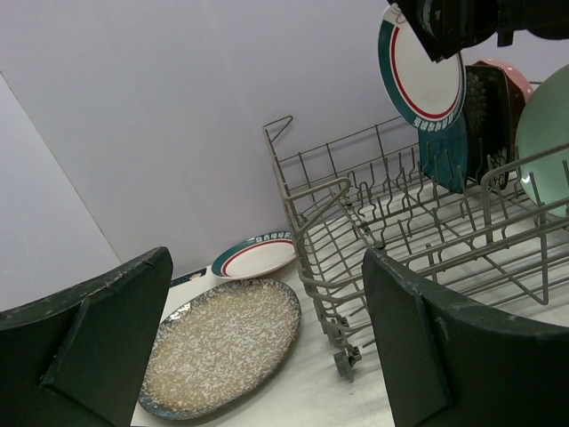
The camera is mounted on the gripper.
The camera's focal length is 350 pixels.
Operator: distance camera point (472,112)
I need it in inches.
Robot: It's about 23.0 in away.
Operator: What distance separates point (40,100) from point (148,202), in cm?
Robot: Approximately 26.6 cm.
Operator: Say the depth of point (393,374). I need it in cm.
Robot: 10.9 cm.
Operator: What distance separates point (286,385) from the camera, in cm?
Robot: It's roughly 43.2 cm from the lens.
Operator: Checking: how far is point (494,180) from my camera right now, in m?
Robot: Around 0.570 m.
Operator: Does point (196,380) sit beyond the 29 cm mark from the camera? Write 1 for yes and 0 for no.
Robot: 1
